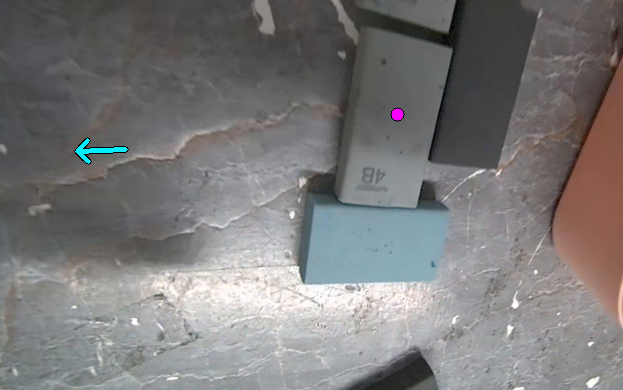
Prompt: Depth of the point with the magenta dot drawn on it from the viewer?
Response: ~11.8 cm

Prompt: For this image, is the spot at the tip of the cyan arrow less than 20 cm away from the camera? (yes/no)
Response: yes

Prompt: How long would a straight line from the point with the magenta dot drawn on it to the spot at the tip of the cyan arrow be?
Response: ~7.8 cm

